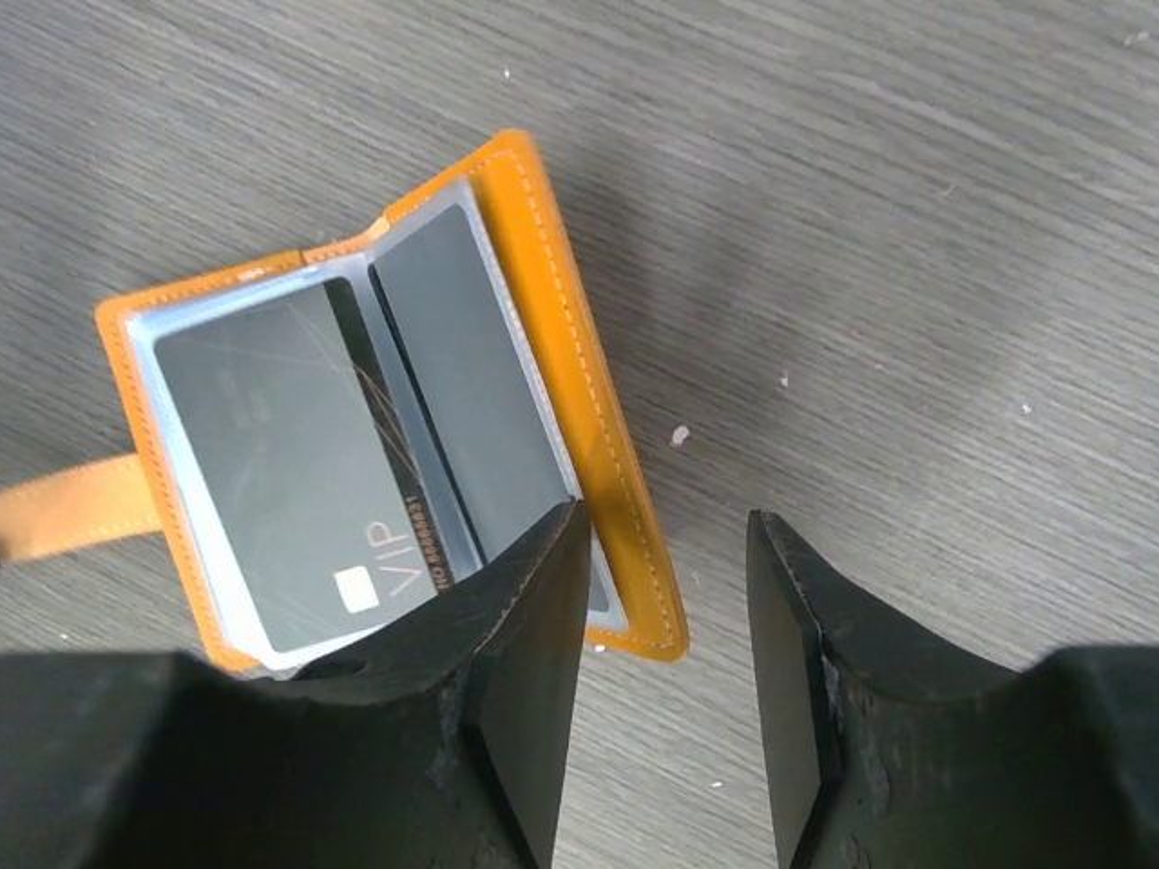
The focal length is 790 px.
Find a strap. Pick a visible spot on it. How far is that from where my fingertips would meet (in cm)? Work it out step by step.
Where the fingertips would meet: pixel (659, 526), depth ~ 14.9 cm
Strap: pixel (76, 507), depth ~ 20.0 cm
Ahead = object depth - fingertip depth = 20.0 - 14.9 = 5.1 cm
Right of the fingertips ~ -15.2 cm
Down from the fingertips ~ 0.1 cm
Total distance = sqrt(ahead**2 + right**2 + down**2) = sqrt(5.1**2 + (-15.2)**2 + 0.1**2) = 16.0 cm
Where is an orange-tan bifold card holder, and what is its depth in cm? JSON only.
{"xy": [370, 402], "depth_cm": 18.7}
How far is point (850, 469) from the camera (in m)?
0.192
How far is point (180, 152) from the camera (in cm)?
20.3
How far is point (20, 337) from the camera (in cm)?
22.0
